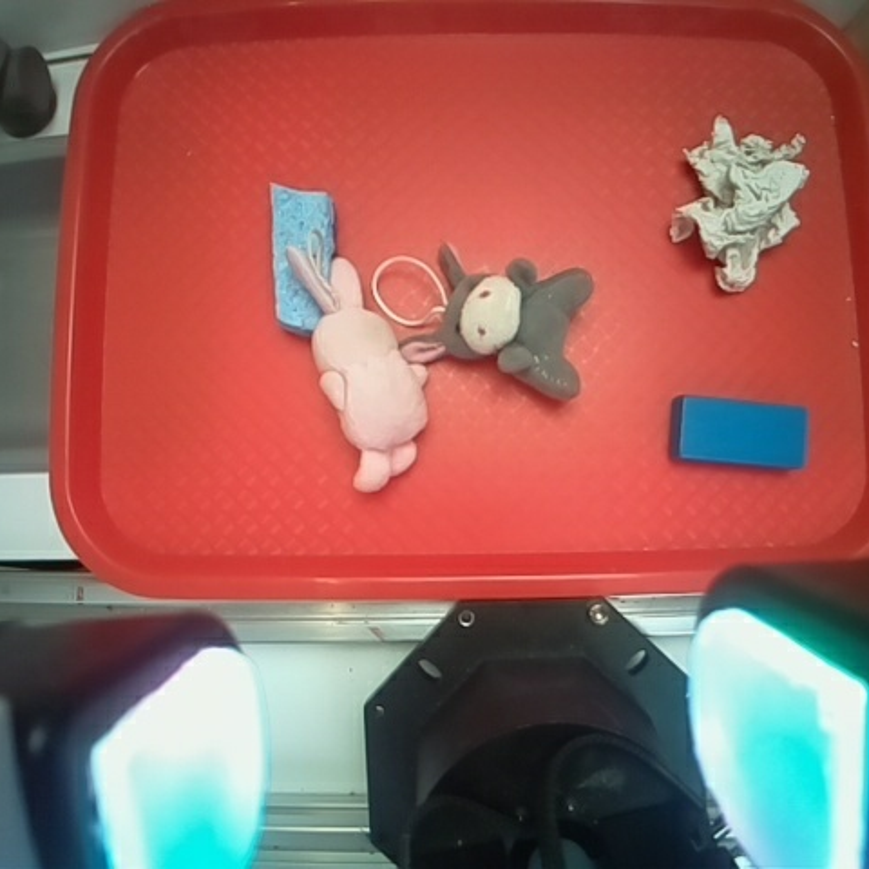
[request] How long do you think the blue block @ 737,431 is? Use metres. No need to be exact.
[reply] I'd say 0.07 metres.
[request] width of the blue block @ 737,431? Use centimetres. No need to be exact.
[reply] 3 centimetres, roughly.
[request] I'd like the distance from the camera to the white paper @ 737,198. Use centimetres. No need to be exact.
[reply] 27 centimetres or so.
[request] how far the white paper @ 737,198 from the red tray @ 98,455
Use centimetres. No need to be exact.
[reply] Looks like 33 centimetres.
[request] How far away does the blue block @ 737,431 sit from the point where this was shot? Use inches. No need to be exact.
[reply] Roughly 11 inches.
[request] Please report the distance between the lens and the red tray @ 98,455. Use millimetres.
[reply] Roughly 283 millimetres.
